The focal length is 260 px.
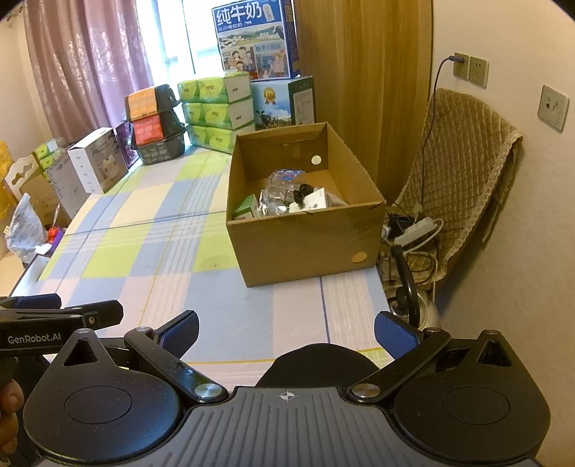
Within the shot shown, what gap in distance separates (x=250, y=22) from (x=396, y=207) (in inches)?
34.28

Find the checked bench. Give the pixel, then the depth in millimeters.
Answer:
(151,251), 514 millimeters

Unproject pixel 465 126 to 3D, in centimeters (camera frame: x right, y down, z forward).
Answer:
(52.3, -35.5, 60.1)

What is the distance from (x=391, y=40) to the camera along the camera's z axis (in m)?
0.67

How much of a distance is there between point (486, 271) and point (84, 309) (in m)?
0.95

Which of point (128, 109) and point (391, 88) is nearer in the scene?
point (128, 109)

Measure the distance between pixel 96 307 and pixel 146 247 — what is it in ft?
1.33

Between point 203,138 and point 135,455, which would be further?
point 203,138

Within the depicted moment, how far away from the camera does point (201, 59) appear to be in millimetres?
1479

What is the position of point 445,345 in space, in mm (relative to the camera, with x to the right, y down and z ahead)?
(51, 32, 72)

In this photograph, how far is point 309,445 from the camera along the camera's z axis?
41 mm

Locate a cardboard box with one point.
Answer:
[306,240]

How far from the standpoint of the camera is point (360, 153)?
0.99 m

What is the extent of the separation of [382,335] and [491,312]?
833mm

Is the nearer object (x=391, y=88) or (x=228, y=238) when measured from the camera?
(x=228, y=238)

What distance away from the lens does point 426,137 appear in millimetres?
811

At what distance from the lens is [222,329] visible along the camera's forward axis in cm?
37.2

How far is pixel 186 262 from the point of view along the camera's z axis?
18.85 inches

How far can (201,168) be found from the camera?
0.75 metres
